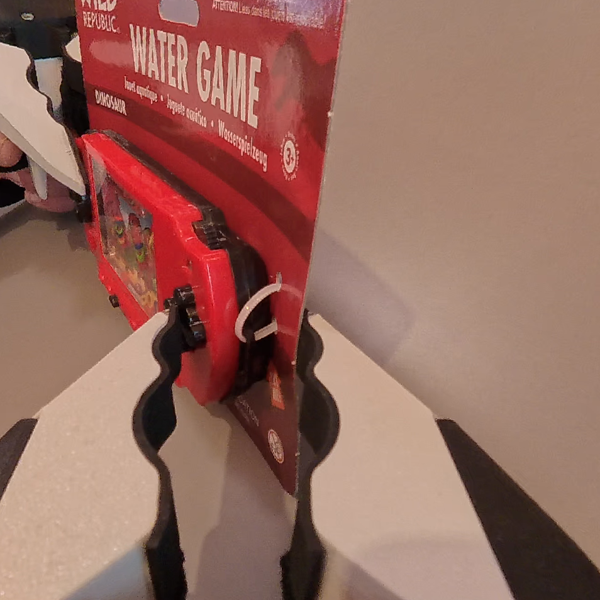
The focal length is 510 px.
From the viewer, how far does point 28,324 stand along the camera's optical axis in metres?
0.299

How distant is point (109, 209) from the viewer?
0.196m

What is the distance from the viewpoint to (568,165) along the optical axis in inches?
8.32

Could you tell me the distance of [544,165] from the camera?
21.6 centimetres

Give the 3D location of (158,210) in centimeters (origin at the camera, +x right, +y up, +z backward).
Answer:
(-4.3, 2.6, -15.2)

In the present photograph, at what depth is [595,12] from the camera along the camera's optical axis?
257 millimetres

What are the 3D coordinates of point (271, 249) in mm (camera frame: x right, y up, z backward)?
(-8, 12, -132)

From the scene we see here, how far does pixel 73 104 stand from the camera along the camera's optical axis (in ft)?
0.889

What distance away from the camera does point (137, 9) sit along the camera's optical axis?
0.171 m

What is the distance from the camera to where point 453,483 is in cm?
8.1

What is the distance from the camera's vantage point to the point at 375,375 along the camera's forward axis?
107 mm

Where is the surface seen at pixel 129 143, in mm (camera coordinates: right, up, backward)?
(-67, 58, -196)
